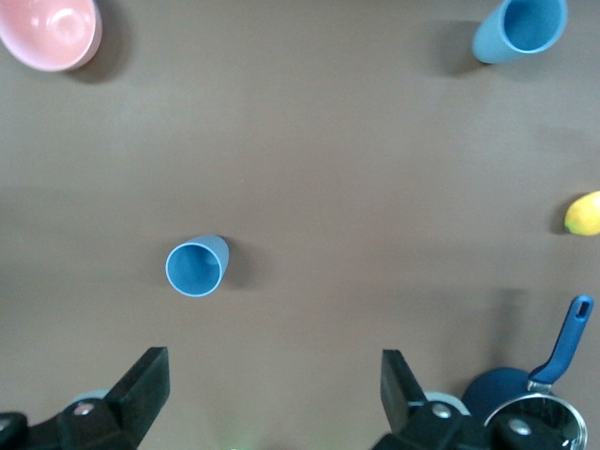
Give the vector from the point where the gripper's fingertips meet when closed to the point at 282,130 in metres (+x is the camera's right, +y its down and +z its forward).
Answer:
(-0.020, -0.209, 0.403)

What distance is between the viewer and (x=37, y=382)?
0.659m

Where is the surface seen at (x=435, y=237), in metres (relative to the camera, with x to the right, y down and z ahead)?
(0.221, 0.019, 0.600)

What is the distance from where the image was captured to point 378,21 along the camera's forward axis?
0.534 m

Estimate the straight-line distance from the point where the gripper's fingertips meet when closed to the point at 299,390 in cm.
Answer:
55.1

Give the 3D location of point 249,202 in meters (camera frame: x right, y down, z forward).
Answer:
(-0.085, -0.040, 0.589)

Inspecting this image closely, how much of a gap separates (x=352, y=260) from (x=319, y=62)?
0.316 meters

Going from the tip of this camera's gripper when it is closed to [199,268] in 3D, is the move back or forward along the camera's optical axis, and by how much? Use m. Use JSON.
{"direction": "forward", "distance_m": 0.409}

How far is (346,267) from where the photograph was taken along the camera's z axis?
2.005 feet

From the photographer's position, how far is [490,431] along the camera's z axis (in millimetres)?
101

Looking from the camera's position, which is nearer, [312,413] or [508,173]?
[508,173]

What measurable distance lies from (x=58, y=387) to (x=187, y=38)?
651 millimetres

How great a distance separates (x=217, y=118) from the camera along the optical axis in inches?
22.17

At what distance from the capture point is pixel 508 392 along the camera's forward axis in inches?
23.17

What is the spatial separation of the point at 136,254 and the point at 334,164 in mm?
362

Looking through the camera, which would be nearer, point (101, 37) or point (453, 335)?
point (101, 37)

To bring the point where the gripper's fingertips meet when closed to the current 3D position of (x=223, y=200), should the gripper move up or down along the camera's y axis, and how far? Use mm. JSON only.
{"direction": "up", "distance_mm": 102}

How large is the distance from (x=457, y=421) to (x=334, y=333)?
55.2 cm

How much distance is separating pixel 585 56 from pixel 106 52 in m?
0.724

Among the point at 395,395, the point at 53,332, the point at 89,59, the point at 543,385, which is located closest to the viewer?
the point at 395,395

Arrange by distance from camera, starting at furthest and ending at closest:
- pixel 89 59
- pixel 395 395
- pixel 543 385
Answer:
1. pixel 543 385
2. pixel 89 59
3. pixel 395 395

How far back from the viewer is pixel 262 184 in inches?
22.98

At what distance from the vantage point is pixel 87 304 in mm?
627

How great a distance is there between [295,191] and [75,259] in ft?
1.283

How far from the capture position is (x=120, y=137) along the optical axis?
0.569 meters

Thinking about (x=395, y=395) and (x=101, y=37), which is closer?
(x=395, y=395)

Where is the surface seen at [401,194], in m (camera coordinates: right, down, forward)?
(0.160, -0.052, 0.586)
